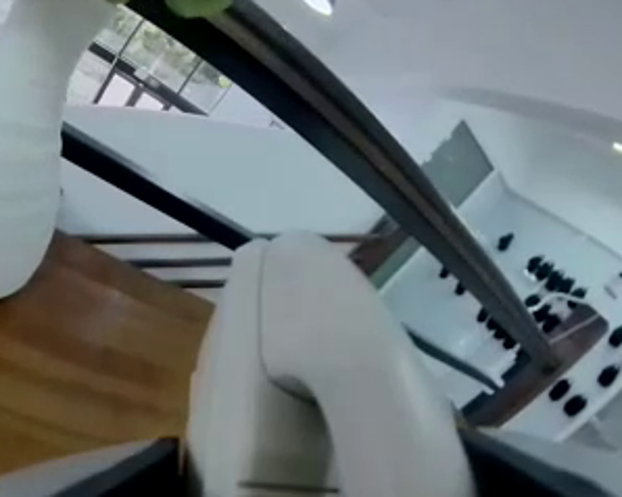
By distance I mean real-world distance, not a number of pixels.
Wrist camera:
- Can you measure pixel <522, 209> to pixel <426, 145>? Reply in plain English.
- A string stretched from pixel <522, 209> to pixel <426, 145> would measure 2.21 meters.
- Can you measure pixel <168, 19> to pixel <405, 297>? Reply in plain English.
- A string stretched from pixel <168, 19> to pixel <405, 297> would measure 5.66 meters.
- Can you measure pixel <591, 418> to pixel <504, 255>? Reply in plain English.
- A string stretched from pixel <591, 418> to pixel <504, 255> would measure 2.82 meters.
- Figure out whether pixel <591, 418> or pixel <504, 255> is nearer the camera. Reply in plain English.
- Between pixel <504, 255> and pixel <591, 418>, the one more in the foreground is pixel <591, 418>.
- Estimate depth: pixel <405, 297>. Reply in plain English.
- Pixel <405, 297> appears at a camera distance of 5.57 meters.
- the depth at pixel <581, 372>? Reply in plain English.
- The range from the camera to pixel <581, 372> is 3.15 meters.
- Estimate the camera's range to pixel <168, 19>. Reply in plain English.
- The depth of pixel <168, 19> is 0.39 meters.
